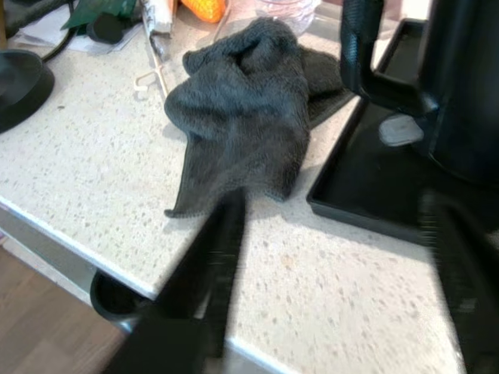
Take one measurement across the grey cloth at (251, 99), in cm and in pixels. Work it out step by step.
Real span ≈ 17.6 cm
Endpoints: (178, 217), (293, 34)
Span in pixels = √((293 - 178)² + (217 - 34)²) = 216 px
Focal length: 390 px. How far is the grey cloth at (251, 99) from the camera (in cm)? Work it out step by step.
Distance from the camera = focal length × real span / span in pixels = 390 × 17.6 / 216 = 31.8 cm
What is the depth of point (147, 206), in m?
0.299
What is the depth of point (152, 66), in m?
0.410
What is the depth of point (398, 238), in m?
0.259
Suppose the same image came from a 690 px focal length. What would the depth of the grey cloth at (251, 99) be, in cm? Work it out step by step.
Distance from the camera = focal length × real span / span in pixels = 690 × 17.6 / 216 = 56.2 cm
